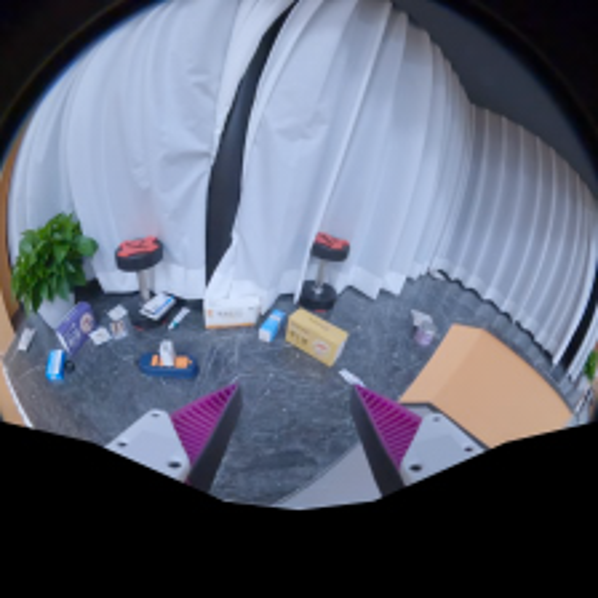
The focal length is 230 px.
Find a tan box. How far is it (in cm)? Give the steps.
Pixel: (324, 340)
Edge pixels: (290, 323), (339, 350)
Apparent size = sqrt((339 - 290)**2 + (350 - 323)**2) = 56 px
Physical size ~ 16.7 cm
Depth = focal length * physical size / apparent size = 230 * 16.7 / 56 = 68.6 cm
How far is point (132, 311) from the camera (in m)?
0.626
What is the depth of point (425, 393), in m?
1.466
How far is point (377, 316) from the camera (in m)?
0.958
